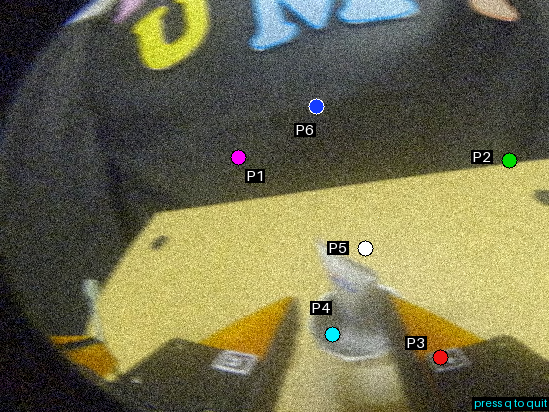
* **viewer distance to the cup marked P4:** 178mm.
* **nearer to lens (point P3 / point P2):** Point P3.
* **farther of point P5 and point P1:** Point P1.
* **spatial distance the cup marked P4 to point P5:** 162mm.
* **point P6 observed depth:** 418mm.
